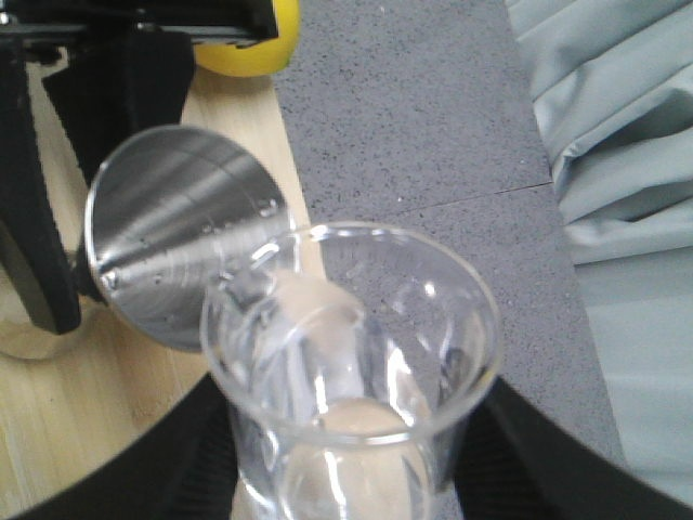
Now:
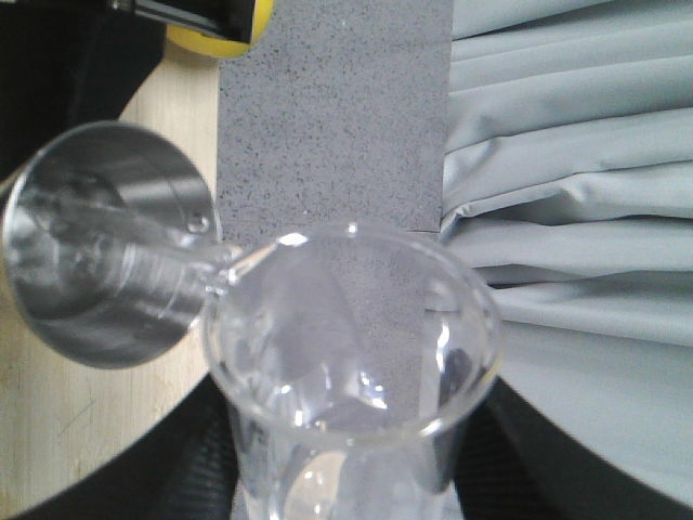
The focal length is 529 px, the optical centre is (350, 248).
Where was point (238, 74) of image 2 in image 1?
[295, 89]
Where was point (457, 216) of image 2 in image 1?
[566, 159]
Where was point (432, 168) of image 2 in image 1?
[523, 119]
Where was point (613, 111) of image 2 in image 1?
out of view
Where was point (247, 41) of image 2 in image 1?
[276, 35]
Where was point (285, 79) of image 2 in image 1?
[341, 80]
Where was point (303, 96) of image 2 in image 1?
[364, 90]
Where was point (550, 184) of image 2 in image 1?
[658, 89]
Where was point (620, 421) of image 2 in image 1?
out of view
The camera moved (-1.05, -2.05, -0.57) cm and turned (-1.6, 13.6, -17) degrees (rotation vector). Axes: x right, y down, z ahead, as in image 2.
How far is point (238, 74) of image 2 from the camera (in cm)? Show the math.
Same point in image 1: (295, 89)
Lens distortion: small
Corrected for the turn = (295, 89) rotated by (1.6, -13.6, 17) degrees = (218, 37)
Disparity in y = 37 - 74 = -37 px
Pixels from centre = 37 - 248 = -211 px
Depth = (focal length · move down - pixels from centre · move ahead) / disparity = (529 · (-2.05) - (-211) · (-0.57)) / (-37) = (-1084.45 - 120.27) / (-37) = -1204.72 / (-37) = 32.6 cm
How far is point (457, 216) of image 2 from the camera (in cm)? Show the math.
Same point in image 1: (566, 159)
Lens distortion: small
Corrected for the turn = (566, 159) rotated by (1.6, -13.6, 17) degrees = (449, 196)
Disparity in y = 196 - 216 = -20 px
Pixels from centre = 196 - 248 = -52 px
Depth = (focal length · move down - pixels from centre · move ahead) / disparity = (529 · (-2.05) - (-52) · (-0.57)) / (-20) = (-1084.45 - 29.64) / (-20) = -1114.09 / (-20) = 55.7 cm
